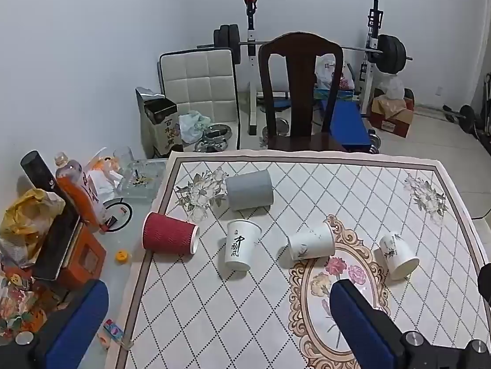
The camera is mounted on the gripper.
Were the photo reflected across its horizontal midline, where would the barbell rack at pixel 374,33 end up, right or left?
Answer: right
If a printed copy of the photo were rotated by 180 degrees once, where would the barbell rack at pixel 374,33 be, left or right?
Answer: left
